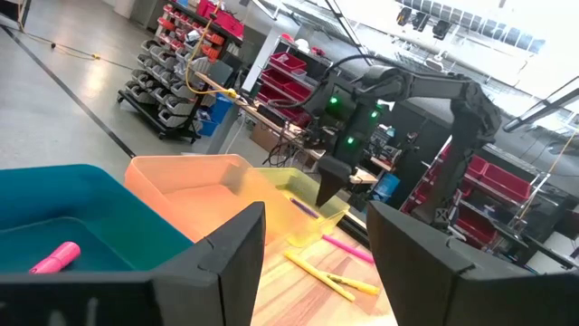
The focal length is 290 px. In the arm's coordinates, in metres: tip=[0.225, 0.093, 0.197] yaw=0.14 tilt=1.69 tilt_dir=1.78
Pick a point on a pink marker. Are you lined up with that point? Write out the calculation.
Pink marker: pixel (67, 253)
Spot straight below the gripper: below the picture
Error right in the picture ≈ -0.137 m
Error up in the picture ≈ 0.140 m
Picture right, in the arm's axes = (cos(yaw), sin(yaw)) = (cos(0.14), sin(0.14)) = (0.990, 0.140)
Picture up, in the arm's axes = (-sin(yaw), cos(yaw)) = (-0.140, 0.990)
Move = error right * picture right + error up * picture up = -0.137 * (0.990, 0.140) + 0.140 * (-0.140, 0.990) = (-0.155, 0.119) m
Target = tip + move = (0.225, 0.093) + (-0.155, 0.119) = (0.070, 0.212) m
Distance to move = sqrt((-0.155)^2 + 0.119^2) = 0.195 m
Lined up (within 0.02 m)? 0.195 >= 0.02, so no
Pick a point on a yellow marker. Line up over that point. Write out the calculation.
Yellow marker: pixel (318, 274)
Spot straight below the gripper: below the picture
Error right in the picture ≈ 0.156 m
Error up in the picture ≈ 0.341 m
Picture right, in the arm's axes = (cos(yaw), sin(yaw)) = (cos(0.14), sin(0.14)) = (0.990, 0.140)
Picture up, in the arm's axes = (-sin(yaw), cos(yaw)) = (-0.140, 0.990)
Move = error right * picture right + error up * picture up = 0.156 * (0.990, 0.140) + 0.341 * (-0.140, 0.990) = (0.107, 0.359) m
Target = tip + move = (0.225, 0.093) + (0.107, 0.359) = (0.332, 0.452) m
Distance to move = sqrt(0.107^2 + 0.359^2) = 0.375 m
Already lined up (within 0.02 m)? 0.375 >= 0.02, so no
